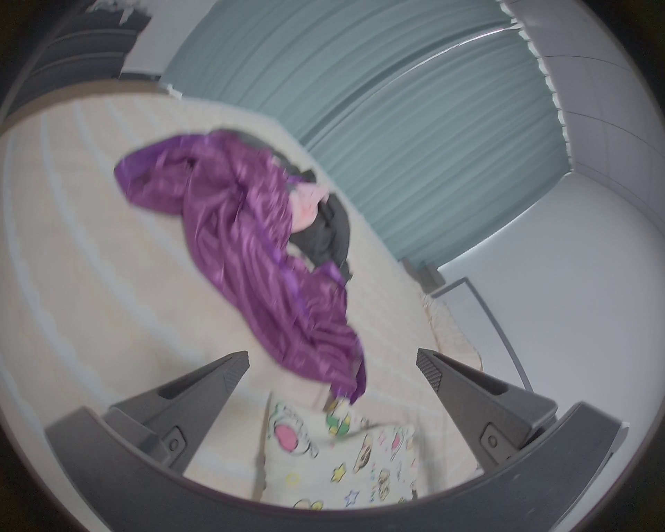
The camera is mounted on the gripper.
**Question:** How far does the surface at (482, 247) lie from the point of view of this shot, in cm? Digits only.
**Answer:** 152.2

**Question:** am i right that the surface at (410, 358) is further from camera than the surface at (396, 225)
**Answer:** No.

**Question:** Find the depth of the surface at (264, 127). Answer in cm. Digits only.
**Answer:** 65.8

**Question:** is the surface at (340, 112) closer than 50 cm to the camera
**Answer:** No.

